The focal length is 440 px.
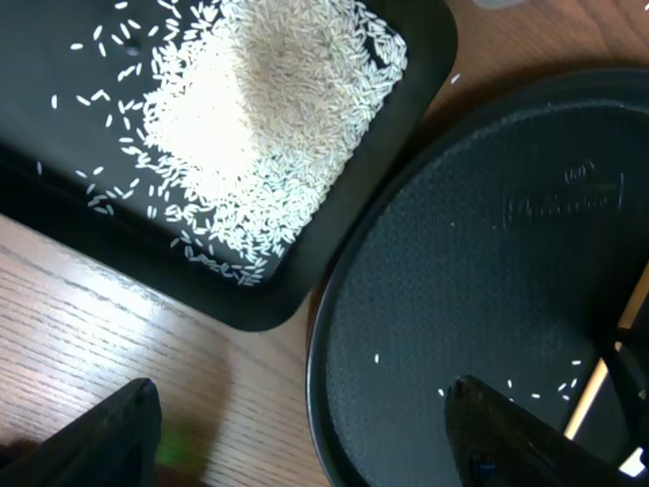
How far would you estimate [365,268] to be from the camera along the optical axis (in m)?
0.270

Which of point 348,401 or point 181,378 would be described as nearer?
point 181,378

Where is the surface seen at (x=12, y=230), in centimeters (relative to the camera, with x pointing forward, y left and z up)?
(22.6, 16.7, 0.7)

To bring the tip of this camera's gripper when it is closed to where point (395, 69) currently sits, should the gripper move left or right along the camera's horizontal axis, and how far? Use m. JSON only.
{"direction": "right", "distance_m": 0.044}

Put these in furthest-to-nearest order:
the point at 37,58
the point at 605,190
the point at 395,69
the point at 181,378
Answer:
the point at 605,190 → the point at 181,378 → the point at 395,69 → the point at 37,58

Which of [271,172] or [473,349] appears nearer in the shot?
[271,172]

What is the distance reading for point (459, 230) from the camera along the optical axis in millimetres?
277

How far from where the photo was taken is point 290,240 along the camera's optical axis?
10.11 inches

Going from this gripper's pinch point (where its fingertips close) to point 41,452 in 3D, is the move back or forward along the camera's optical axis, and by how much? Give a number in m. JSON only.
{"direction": "back", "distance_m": 0.035}

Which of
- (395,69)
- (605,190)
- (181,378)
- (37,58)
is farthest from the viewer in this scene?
(605,190)

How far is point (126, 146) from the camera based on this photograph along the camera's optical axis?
0.737 feet

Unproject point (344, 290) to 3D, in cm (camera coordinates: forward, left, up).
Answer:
(27.1, -1.2, -2.9)

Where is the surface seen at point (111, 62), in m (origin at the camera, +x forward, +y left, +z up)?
(0.213, 0.106, 0.090)

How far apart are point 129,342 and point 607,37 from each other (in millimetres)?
341

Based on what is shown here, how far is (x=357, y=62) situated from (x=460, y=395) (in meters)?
0.196

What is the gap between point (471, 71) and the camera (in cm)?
25.7

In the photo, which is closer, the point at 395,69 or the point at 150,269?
the point at 150,269

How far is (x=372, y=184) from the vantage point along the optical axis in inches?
9.42

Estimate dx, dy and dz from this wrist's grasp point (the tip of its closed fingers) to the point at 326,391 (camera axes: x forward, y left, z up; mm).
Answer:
(193, -6, -63)

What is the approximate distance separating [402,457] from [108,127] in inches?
11.30

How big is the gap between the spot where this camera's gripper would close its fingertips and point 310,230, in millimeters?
165

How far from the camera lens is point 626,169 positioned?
0.293 m

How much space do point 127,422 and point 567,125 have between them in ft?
0.949

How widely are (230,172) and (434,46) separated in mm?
127

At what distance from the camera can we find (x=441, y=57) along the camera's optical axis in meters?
0.228

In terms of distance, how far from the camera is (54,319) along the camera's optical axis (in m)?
0.242

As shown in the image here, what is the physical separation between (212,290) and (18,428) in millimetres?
149
